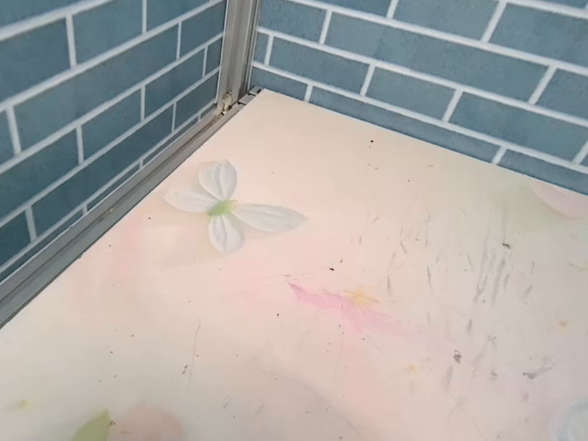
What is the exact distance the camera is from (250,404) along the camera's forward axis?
241mm

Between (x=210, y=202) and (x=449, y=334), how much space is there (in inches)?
7.62

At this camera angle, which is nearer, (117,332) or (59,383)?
(59,383)

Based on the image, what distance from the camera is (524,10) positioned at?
46.1cm

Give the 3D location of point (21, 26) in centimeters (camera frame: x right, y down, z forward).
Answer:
(-17.1, -11.5, 23.7)

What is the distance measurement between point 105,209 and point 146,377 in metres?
0.20

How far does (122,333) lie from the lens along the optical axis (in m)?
0.25

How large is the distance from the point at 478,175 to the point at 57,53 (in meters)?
0.41

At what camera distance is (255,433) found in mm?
230

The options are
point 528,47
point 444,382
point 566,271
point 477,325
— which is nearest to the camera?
point 444,382

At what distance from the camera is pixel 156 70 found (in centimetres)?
40.5

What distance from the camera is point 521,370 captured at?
313 millimetres

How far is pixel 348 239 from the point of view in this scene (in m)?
0.36

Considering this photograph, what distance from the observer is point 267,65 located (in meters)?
0.57

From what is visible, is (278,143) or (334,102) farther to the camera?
(334,102)

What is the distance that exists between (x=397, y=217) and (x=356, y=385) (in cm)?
16.8

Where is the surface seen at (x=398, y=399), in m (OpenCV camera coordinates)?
(0.057, 0.098, 0.272)

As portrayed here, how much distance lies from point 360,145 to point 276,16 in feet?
0.62

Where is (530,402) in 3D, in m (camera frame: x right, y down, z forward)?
(0.133, 0.101, 0.296)

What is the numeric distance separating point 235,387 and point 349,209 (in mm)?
194

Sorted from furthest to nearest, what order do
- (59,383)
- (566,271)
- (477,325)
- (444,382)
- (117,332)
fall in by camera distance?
(566,271), (477,325), (444,382), (117,332), (59,383)

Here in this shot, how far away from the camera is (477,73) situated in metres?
0.50

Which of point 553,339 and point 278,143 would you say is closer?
point 553,339
